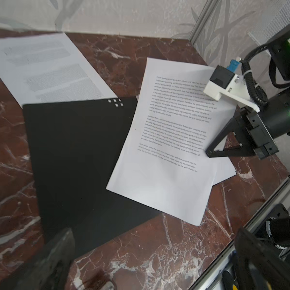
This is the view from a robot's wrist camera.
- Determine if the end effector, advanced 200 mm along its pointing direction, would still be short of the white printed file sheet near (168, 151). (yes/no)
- yes
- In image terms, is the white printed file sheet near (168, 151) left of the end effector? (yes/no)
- no
